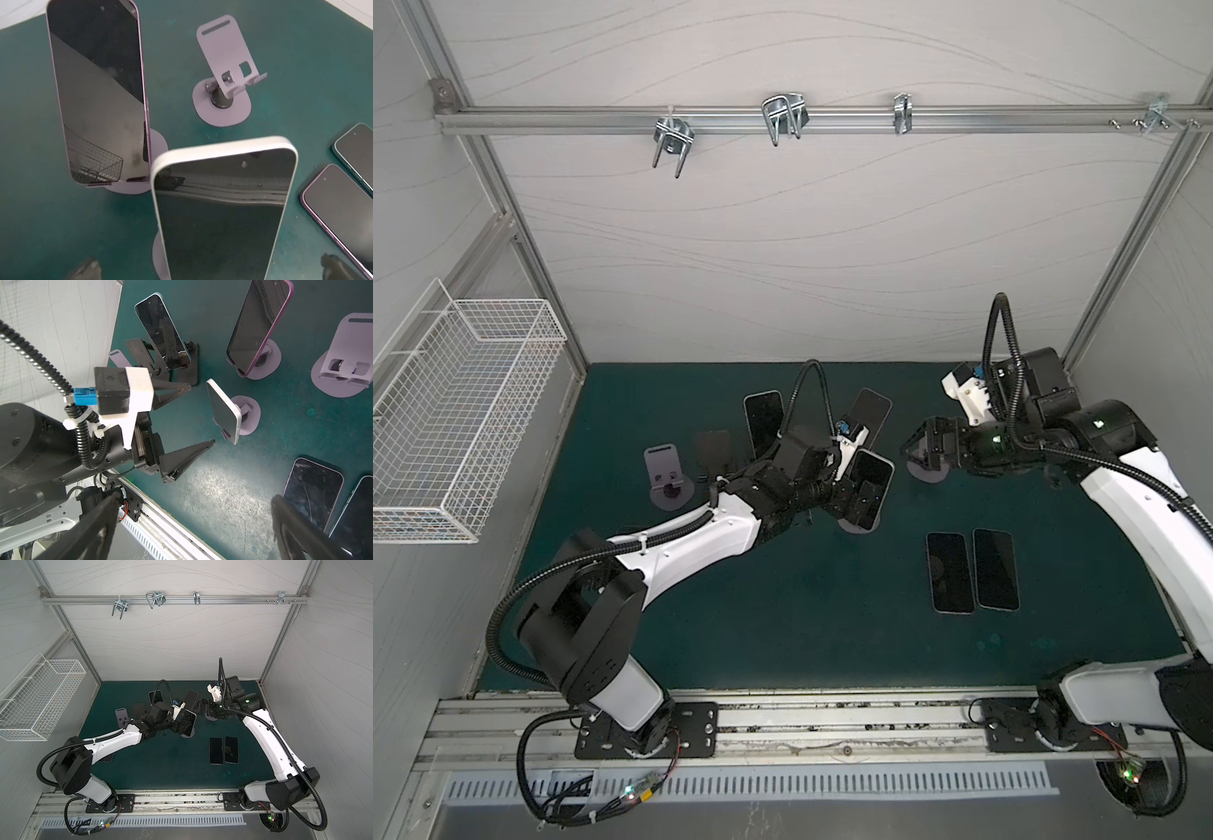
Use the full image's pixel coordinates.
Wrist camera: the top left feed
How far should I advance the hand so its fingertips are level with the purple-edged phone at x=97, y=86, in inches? Approximately 5.1 inches.
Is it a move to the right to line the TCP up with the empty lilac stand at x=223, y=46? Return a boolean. True
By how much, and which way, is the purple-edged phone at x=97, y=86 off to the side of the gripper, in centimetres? Left by 9.2 centimetres.
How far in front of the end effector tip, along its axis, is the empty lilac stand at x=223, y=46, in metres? Approximately 0.218 metres.
